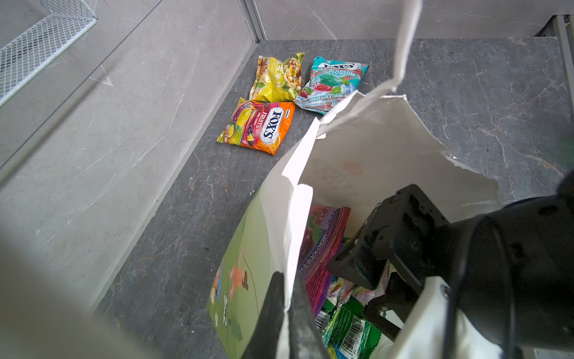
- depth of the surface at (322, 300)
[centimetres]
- 20.8 centimetres
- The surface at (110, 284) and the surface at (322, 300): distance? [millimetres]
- 454 millimetres
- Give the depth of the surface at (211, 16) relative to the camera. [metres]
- 0.534 metres
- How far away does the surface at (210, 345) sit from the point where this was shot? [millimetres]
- 315 millimetres
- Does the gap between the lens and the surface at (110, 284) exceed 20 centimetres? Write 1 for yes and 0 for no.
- 1
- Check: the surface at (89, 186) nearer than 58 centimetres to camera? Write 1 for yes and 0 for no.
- 1
